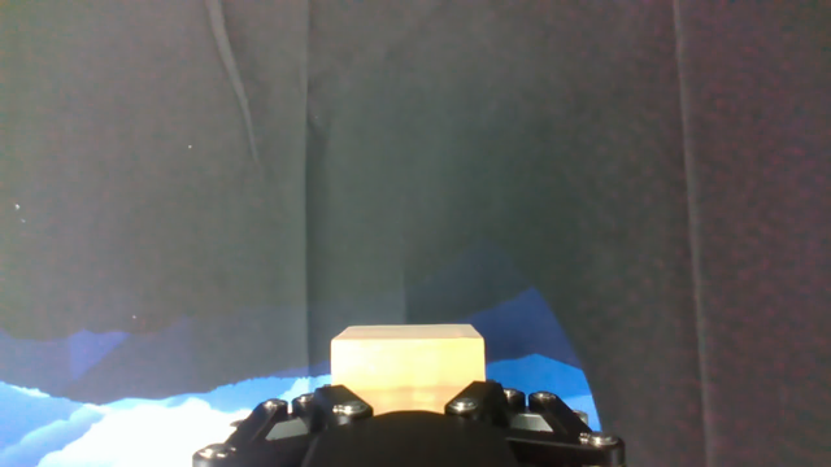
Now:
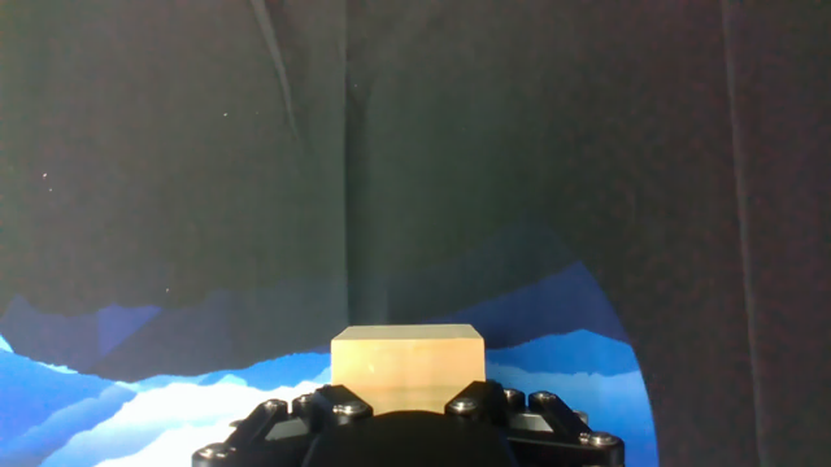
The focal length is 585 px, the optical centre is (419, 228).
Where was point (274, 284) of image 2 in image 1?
[236, 310]
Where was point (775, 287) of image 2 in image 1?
[725, 311]
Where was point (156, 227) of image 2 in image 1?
[123, 255]
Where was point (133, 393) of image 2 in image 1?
[101, 415]
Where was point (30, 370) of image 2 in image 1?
[5, 393]
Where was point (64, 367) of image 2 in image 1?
[36, 390]
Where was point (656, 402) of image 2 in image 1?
[606, 424]
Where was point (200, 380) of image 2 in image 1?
[166, 403]
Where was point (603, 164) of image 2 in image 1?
[555, 190]
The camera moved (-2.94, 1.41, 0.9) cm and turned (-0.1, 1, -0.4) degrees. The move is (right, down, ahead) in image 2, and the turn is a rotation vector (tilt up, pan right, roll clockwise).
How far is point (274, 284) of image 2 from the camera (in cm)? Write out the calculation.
Match in image 1: (236, 310)
Lens distortion: small
Corrected for the turn = (236, 310) rotated by (0.1, -1, 0.4) degrees = (224, 308)
Shift in x = 224 - 274 = -50 px
Pixels from centre = 224 - 419 = -195 px
Depth = (focal length · move right - pixels from centre · move ahead) / shift = (585 · (-2.94) - (-195) · 0.9) / (-50) = (-1719.9 - (-175.5)) / (-50) = -1544.4 / (-50) = 30.9 cm
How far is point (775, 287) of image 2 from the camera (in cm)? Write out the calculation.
Match in image 1: (725, 311)
Lens distortion: small
Corrected for the turn = (725, 311) rotated by (0.1, -1, 0.4) degrees = (711, 311)
Shift in x = 711 - 775 = -64 px
Pixels from centre = 711 - 419 = 292 px
Depth = (focal length · move right - pixels from centre · move ahead) / shift = (585 · (-2.94) - 292 · 0.9) / (-64) = (-1719.9 - 262.8) / (-64) = -1982.7 / (-64) = 31.0 cm
